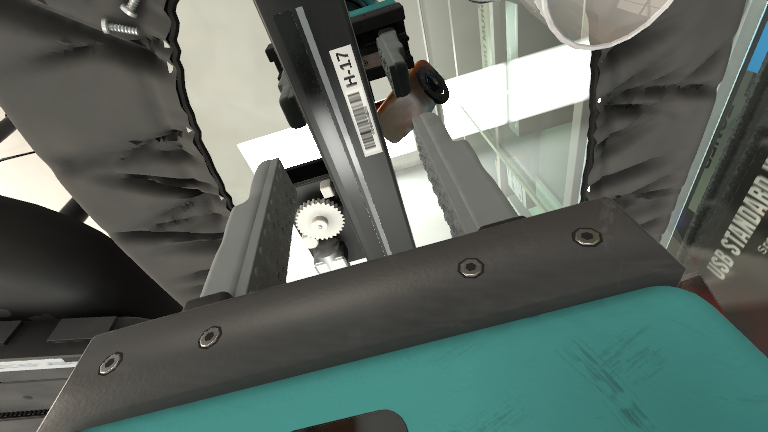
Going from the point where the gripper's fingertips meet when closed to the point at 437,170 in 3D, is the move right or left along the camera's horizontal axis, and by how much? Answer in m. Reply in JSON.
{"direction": "right", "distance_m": 0.031}

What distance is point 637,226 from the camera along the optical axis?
58 millimetres

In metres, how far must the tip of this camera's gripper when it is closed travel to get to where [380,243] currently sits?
0.07

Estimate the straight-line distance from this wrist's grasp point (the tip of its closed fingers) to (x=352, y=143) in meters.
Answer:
0.01

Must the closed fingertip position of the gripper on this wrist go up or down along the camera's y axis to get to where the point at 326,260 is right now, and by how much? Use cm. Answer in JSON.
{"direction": "down", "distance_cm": 5.3}

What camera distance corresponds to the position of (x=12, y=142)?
620 millimetres

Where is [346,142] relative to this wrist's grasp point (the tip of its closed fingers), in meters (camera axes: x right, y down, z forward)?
(-0.003, -0.008, 0.010)

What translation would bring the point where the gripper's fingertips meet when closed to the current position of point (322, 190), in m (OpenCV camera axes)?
(-0.018, 0.013, 0.029)

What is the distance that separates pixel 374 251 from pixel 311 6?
131 millimetres

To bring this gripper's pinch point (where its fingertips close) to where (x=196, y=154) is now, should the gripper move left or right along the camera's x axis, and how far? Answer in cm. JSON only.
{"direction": "left", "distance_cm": 8.4}

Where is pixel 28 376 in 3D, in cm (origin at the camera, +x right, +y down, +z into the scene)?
(-31.7, 14.3, 30.2)

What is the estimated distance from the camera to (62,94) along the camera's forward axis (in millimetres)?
152

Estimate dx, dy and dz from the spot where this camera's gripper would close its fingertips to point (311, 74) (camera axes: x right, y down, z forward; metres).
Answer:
(-0.015, -0.032, -0.011)

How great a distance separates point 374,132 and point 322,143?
0.03 meters

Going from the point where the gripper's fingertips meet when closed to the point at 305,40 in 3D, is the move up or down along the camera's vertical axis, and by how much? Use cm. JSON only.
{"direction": "up", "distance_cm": 4.2}

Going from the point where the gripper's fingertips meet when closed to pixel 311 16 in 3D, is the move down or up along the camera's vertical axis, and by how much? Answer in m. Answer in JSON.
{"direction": "up", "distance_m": 0.048}

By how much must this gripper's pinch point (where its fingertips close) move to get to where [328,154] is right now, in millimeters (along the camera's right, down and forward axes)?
(-12, -3, 14)

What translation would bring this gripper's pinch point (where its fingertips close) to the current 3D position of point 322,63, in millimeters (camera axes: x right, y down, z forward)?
(-10, -35, -13)

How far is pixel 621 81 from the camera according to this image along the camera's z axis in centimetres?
18.2

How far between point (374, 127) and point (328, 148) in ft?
0.08
